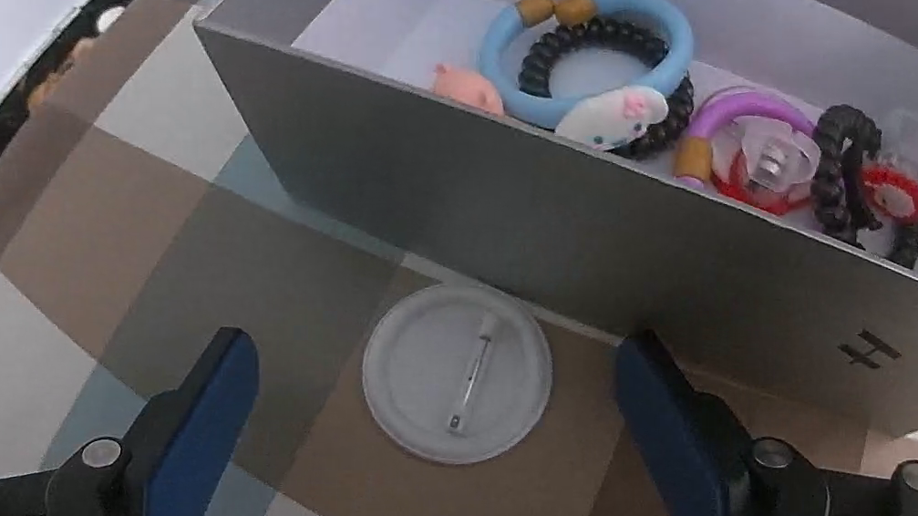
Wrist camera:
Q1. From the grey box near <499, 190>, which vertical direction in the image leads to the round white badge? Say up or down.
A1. Down

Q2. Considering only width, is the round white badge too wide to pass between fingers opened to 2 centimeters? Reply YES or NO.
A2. YES

